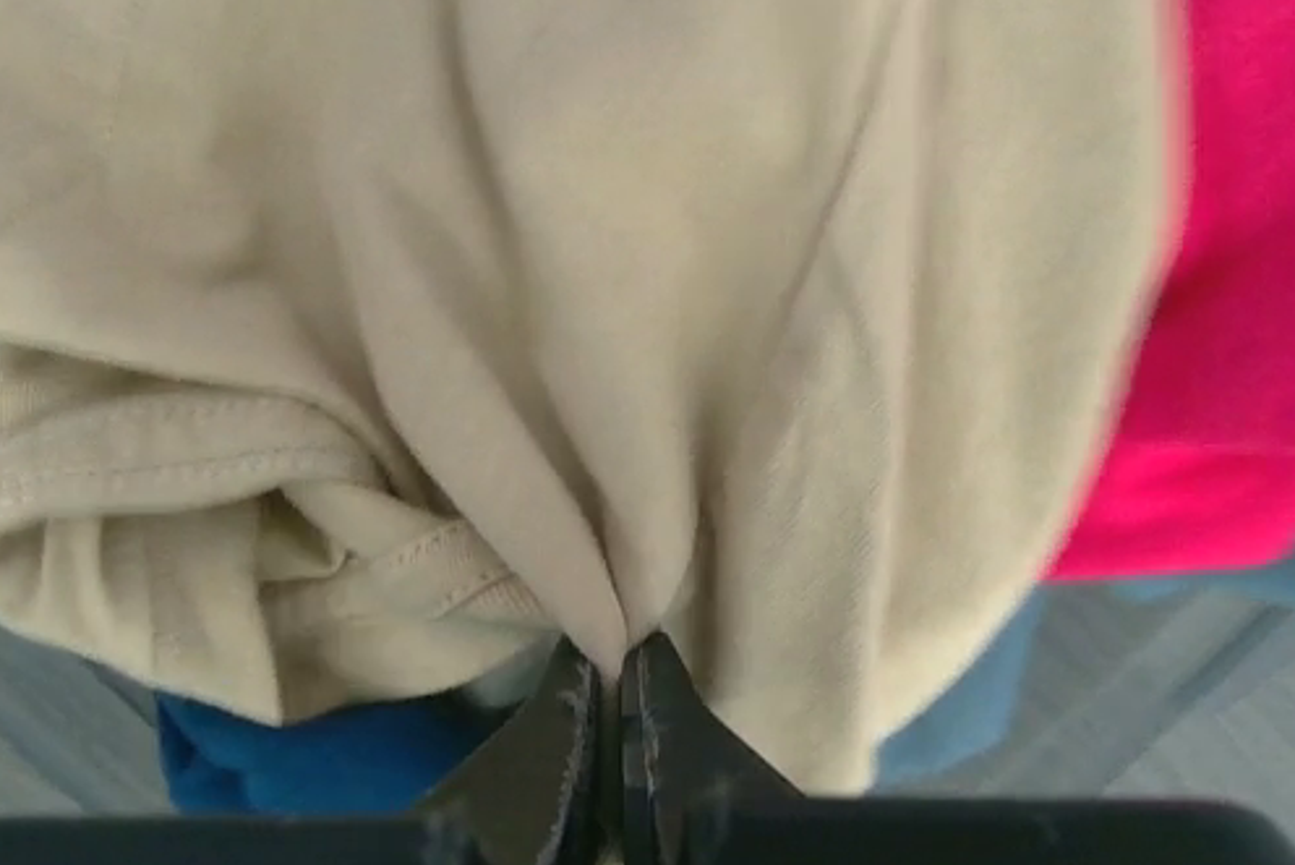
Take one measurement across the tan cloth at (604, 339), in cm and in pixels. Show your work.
Real span ≈ 14.5 cm
Edge pixels: (9, 339), (1134, 339)
Apparent span = 1134 - 9 = 1125 px
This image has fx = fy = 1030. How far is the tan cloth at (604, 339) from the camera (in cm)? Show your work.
Depth = focal length · real span / apparent span = 1030 · 14.5 / 1125 = 13.3 cm
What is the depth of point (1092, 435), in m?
0.136
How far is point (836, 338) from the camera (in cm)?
13.0
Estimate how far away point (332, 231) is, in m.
0.139
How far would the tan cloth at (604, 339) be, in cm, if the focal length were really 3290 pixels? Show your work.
Depth = focal length · real span / apparent span = 3290 · 14.5 / 1125 = 42.4 cm
